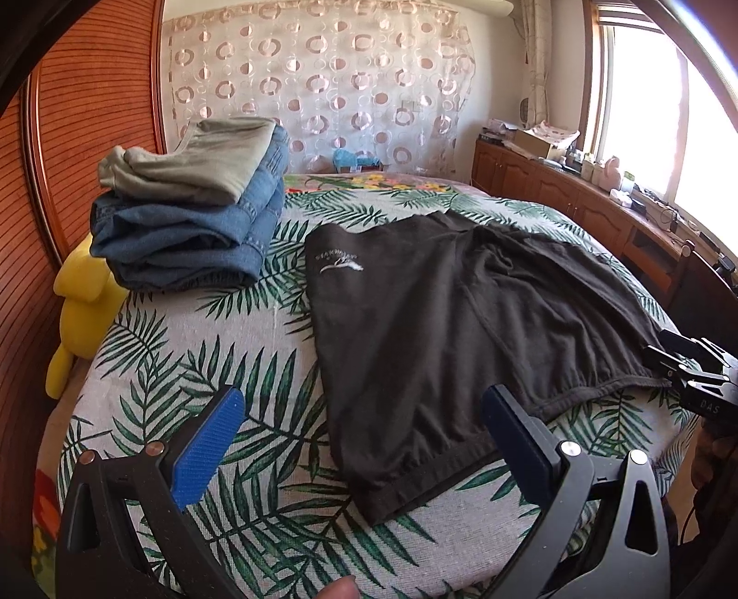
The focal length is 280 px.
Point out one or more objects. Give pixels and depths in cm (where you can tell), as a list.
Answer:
- folded grey-green garment (194, 161): 18.0 cm
- bed (194, 378): 16.0 cm
- white logo (339, 264): 24.0 cm
- yellow plush toy (86, 300)

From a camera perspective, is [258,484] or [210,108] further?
[210,108]

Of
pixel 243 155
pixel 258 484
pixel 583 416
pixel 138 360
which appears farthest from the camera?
pixel 243 155

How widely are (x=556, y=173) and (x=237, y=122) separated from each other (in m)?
1.638

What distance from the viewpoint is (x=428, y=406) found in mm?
147

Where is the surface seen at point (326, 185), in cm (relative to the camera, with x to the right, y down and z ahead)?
(-15.8, -55.6, 118.4)

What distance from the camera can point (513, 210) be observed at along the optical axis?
41.0 cm

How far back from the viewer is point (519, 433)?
0.245 ft

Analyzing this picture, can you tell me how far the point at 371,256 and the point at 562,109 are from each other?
2.188 metres

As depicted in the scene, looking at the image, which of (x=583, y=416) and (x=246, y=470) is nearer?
(x=246, y=470)

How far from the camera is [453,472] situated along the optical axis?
0.393ft

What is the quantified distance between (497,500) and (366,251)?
0.228m

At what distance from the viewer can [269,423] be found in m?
0.143

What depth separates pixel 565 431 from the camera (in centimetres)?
13.7

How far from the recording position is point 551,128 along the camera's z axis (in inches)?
53.26

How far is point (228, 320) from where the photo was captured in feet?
0.658

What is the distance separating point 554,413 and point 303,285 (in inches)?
8.32

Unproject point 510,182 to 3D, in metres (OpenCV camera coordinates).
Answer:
(1.002, -0.866, 1.598)
